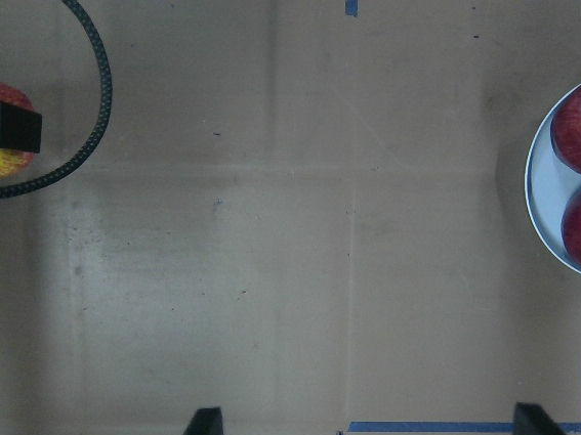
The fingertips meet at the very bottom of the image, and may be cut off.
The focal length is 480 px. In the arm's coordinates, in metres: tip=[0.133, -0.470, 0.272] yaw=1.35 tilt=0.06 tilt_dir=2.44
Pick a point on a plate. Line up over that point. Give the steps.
Plate: pixel (551, 183)
Going straight down, the gripper lands at: (338, 294)
Error right in the picture ≈ 0.190 m
Error up in the picture ≈ 0.096 m
Picture right, in the arm's axes = (cos(yaw), sin(yaw)) = (cos(1.35), sin(1.35)) = (0.219, 0.976)
Picture up, in the arm's axes = (-sin(yaw), cos(yaw)) = (-0.976, 0.219)
Move = error right × picture right + error up × picture up = 0.190 × (0.219, 0.976) + 0.096 × (-0.976, 0.219) = (-0.052, 0.206) m
Target = tip + move = (0.133, -0.470) + (-0.052, 0.206) = (0.081, -0.264) m
Distance to move = √((-0.052)² + 0.206²) = 0.212 m
Lined up before the move (within 0.02 m)? 0.212 ≥ 0.02, so no
